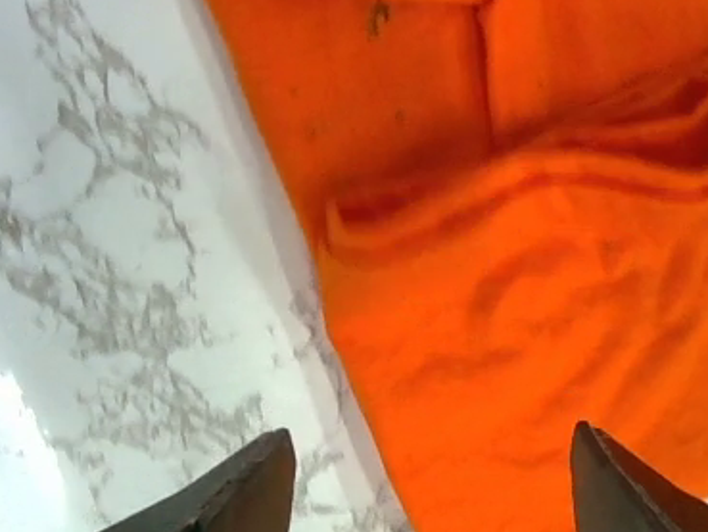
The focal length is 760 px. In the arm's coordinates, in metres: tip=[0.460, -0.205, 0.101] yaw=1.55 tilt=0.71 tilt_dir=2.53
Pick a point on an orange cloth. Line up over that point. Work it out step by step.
Orange cloth: at (517, 93)
Where the gripper would land: (306, 337)
Gap right in the picture ~ 0.062 m
Gap up in the picture ~ 0.069 m
Picture right, in the arm's axes = (cos(yaw), sin(yaw)) = (cos(1.55), sin(1.55)) = (0.021, 1.000)
Picture up, in the arm's axes = (-sin(yaw), cos(yaw)) = (-1.000, 0.021)
Move = gap right * picture right + gap up * picture up = 0.062 * (0.021, 1.000) + 0.069 * (-1.000, 0.021) = (-0.068, 0.063) m
Target = tip + move = (0.460, -0.205) + (-0.068, 0.063) = (0.392, -0.142) m
Length of the move = sqrt((-0.068)**2 + 0.063**2) = 0.093 m
Already lined up (within 0.02 m)? 0.093 >= 0.02, so no
